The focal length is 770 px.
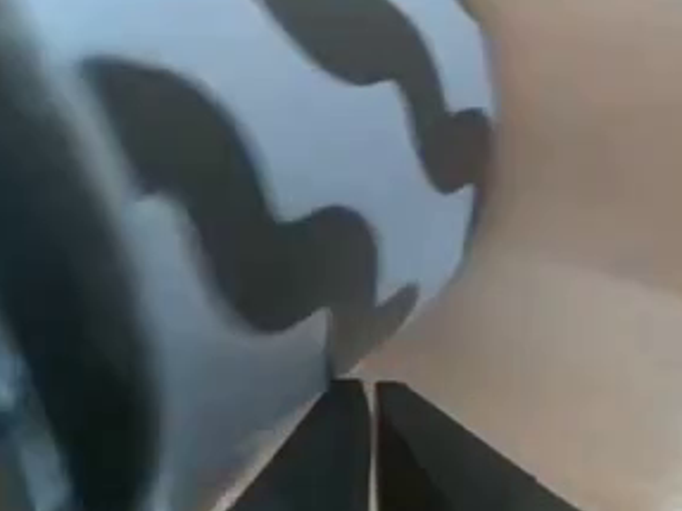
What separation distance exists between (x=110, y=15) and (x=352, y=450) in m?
0.05

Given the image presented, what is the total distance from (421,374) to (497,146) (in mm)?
51

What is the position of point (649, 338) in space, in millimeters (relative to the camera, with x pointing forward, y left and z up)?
(133, -53, -14)

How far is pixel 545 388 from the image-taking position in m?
0.15

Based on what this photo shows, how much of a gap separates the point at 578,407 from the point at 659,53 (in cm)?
6.5

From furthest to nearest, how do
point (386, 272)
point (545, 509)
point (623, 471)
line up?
point (623, 471)
point (386, 272)
point (545, 509)

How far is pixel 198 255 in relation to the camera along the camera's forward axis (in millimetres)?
80

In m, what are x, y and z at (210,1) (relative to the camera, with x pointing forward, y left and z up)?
(0.084, 0.014, 0.028)

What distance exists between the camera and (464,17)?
0.12 m

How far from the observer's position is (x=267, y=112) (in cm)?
8.8

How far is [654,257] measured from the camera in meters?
0.13

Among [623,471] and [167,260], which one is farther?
[623,471]

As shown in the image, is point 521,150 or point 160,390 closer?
point 160,390

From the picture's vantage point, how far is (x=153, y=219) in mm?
75

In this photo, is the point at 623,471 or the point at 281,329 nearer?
the point at 281,329

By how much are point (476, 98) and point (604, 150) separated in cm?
2.3

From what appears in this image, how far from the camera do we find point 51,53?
0.07 meters

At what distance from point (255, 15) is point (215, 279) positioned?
3.1cm

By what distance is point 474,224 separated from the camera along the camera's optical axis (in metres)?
0.14

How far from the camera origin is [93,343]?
0.07m

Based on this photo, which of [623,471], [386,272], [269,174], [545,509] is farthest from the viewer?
[623,471]

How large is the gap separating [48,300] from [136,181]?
0.047ft

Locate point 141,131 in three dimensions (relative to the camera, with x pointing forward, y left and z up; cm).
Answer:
(7.5, 2.0, 1.2)
